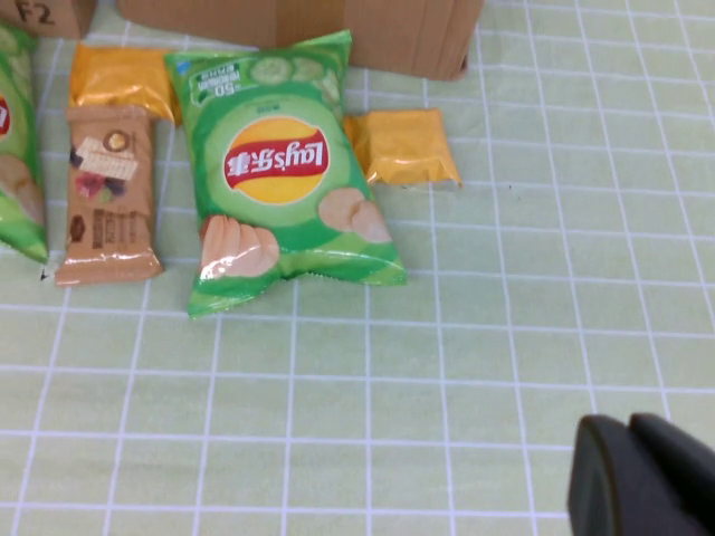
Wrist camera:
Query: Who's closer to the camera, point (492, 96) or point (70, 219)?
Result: point (70, 219)
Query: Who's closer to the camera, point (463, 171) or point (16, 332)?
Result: point (16, 332)
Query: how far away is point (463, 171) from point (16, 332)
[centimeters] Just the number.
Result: 32.3
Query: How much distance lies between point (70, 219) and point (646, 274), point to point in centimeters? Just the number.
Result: 39.2
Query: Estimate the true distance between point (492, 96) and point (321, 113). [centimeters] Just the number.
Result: 17.3
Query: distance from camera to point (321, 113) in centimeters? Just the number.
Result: 44.4
